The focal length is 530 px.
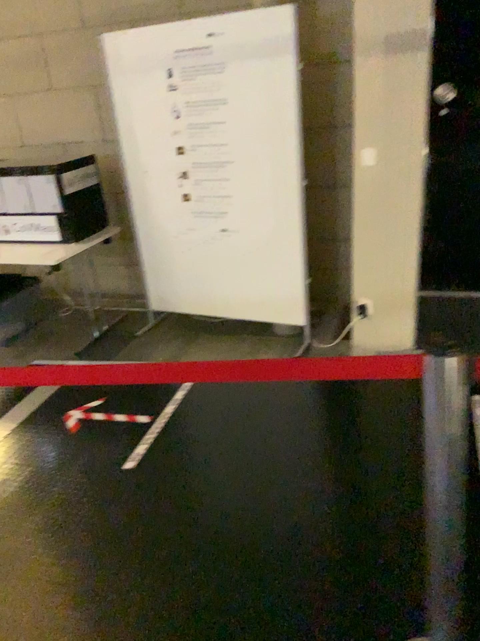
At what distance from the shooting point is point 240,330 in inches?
144

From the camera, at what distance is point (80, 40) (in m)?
3.82

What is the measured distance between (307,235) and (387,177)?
1.27m

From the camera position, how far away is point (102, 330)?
400 cm

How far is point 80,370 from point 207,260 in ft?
7.83

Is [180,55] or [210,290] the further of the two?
[210,290]

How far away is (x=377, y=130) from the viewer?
2.56m

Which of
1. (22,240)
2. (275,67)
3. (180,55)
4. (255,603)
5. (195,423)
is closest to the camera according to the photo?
(255,603)

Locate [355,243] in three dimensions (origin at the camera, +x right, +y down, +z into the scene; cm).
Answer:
(61, -37, 279)

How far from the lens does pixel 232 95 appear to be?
2973 mm

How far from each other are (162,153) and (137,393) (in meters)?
1.49

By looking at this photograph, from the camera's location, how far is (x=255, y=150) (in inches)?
120

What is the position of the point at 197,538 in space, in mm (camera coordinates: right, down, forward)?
(-151, 818, 1926)

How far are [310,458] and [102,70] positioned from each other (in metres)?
2.92

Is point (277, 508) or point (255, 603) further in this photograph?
point (277, 508)

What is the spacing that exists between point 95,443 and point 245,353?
3.78 ft

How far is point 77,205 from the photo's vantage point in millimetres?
3801

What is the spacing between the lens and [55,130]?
13.6 feet

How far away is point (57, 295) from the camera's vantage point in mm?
4629

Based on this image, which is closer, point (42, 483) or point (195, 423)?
point (42, 483)

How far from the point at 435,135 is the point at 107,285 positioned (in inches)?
117

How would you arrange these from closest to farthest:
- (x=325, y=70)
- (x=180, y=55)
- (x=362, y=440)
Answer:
(x=362, y=440), (x=180, y=55), (x=325, y=70)

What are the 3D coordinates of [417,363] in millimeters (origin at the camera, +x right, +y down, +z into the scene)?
(327, 91, 967)
